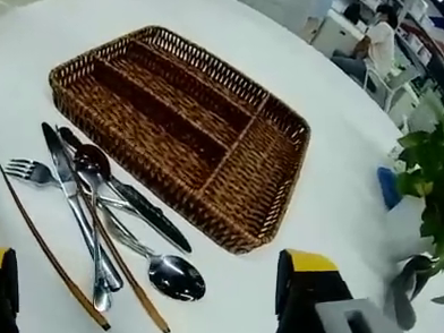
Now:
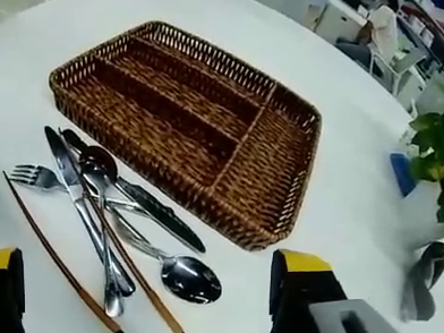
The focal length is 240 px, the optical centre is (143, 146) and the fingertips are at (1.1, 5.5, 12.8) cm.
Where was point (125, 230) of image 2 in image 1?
[116, 228]
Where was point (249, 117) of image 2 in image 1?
[240, 125]
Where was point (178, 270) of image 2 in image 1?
[165, 268]
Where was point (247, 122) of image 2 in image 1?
[238, 130]
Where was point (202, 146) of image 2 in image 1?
[193, 151]
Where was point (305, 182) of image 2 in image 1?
[290, 191]
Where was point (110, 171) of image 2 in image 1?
[103, 170]
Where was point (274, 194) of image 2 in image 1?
[260, 200]
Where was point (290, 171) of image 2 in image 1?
[277, 179]
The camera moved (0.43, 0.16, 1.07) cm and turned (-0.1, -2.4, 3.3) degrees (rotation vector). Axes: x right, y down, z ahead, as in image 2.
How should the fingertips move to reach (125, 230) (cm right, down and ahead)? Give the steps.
In image 1: (116, 228)
Lens distortion: small
Corrected for the turn = (116, 228) rotated by (0.1, 2.4, -3.3) degrees = (131, 228)
Disparity in x = 131 - 125 = 6 px, too small to triangulate
Depth by eye: about 24.0 cm
Right of the camera: about -1.9 cm
Down from the camera: about 8.8 cm
Offset = (right, down, depth) - fingertips = (-1.9, 8.8, 24.0) - (1.1, 5.5, 12.8) = (-3.0, 3.3, 11.2) cm
Would closing now pinch that exact spot? no
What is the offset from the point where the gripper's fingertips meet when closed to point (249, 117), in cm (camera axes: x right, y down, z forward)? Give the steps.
In image 1: (240, 125)
Lens distortion: small
Corrected for the turn = (240, 125) rotated by (0.1, 2.4, -3.3) degrees = (250, 118)
Disparity in x = 250 - 249 = 1 px, too small to triangulate
Depth by eye: about 32.4 cm
Right of the camera: about 15.4 cm
Down from the camera: about -4.3 cm
Offset = (right, down, depth) - fingertips = (15.4, -4.3, 32.4) - (1.1, 5.5, 12.8) = (14.3, -9.8, 19.6) cm
Would closing now pinch that exact spot? no
